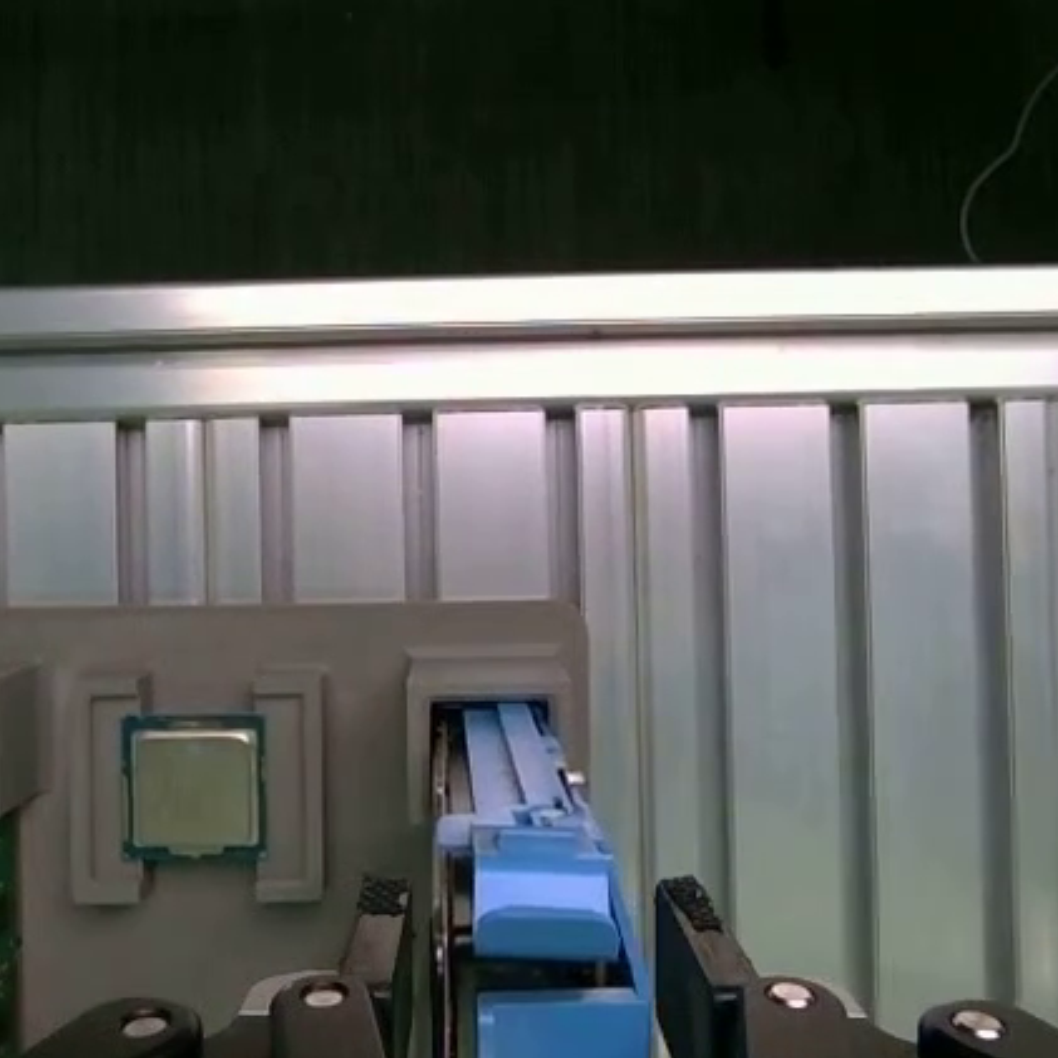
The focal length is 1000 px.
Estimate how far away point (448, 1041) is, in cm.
12.2
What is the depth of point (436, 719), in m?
0.235
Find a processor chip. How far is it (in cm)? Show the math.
Position in the image: (197, 800)
Opposite edges: (192, 718), (196, 859)
Apparent span = √((196 − 192)² + (859 − 718)²) = 141 px
Physical span ≈ 3.6 cm
Distance = focal length × physical span ÷ apparent span = 1000 × 3.6 ÷ 141 = 25.5 cm
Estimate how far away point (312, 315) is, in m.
0.273
